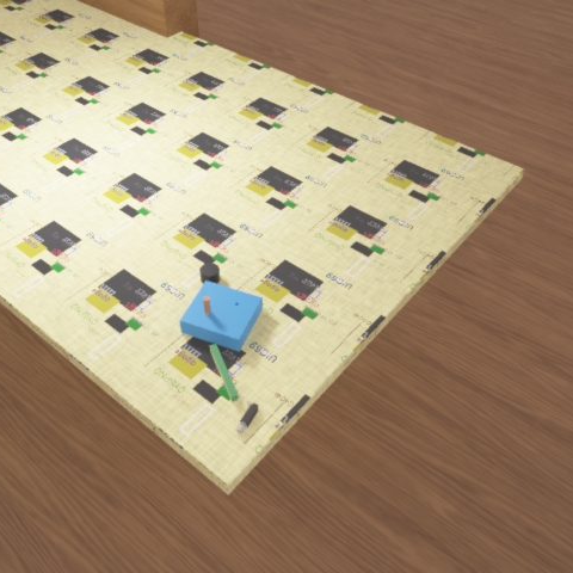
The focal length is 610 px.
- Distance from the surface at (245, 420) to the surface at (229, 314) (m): 0.195 meters
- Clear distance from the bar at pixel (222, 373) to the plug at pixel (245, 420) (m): 0.024 meters
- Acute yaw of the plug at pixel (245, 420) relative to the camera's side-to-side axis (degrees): 63 deg
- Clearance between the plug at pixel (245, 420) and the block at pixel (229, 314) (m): 0.108 meters
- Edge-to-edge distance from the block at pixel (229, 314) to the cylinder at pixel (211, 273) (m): 0.016 meters
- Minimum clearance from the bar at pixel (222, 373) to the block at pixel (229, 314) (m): 0.010 meters
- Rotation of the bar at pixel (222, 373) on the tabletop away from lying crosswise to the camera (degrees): 67 deg
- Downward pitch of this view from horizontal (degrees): 46 deg
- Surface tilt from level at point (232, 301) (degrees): 1 deg
